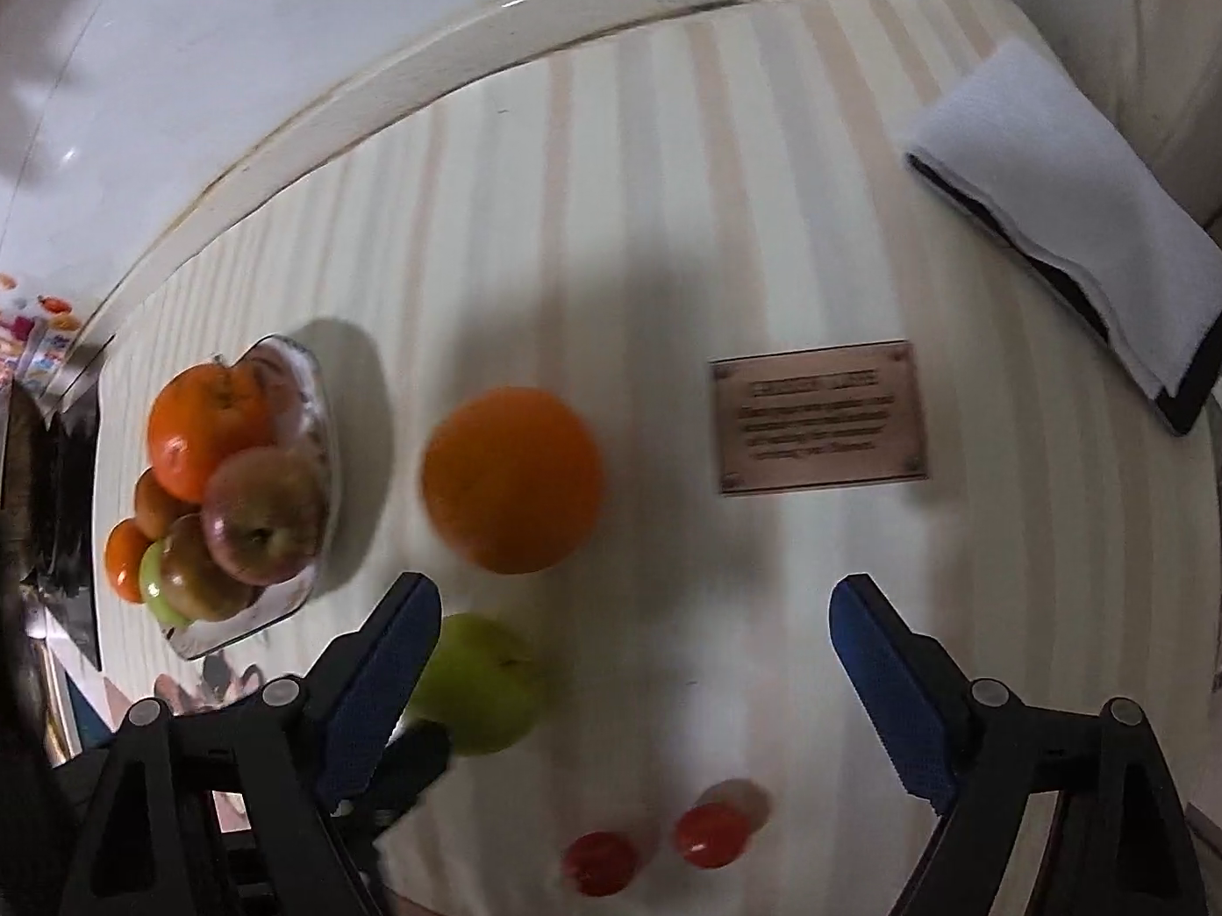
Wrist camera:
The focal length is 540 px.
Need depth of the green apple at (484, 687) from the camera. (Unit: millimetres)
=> 160 mm
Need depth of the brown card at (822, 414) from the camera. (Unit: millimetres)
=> 180 mm
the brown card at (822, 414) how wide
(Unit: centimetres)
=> 4.9 cm
